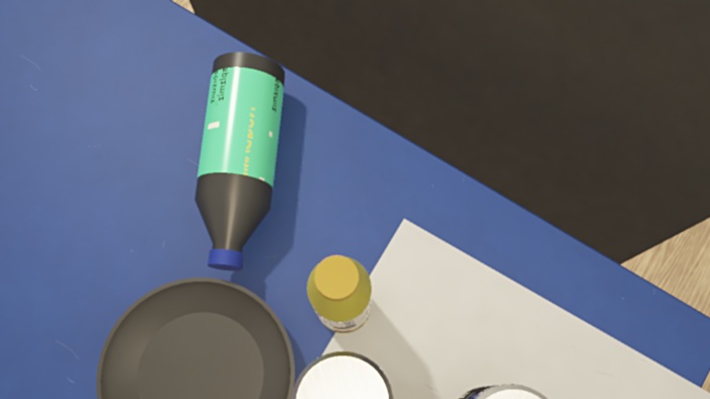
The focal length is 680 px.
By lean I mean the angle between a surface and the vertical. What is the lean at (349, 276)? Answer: 90°
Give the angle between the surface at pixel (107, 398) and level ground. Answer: 40°
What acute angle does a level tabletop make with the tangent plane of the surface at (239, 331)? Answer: 1°
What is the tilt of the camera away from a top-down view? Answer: 17°
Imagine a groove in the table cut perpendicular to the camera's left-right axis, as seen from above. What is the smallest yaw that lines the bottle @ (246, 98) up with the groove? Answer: 8°
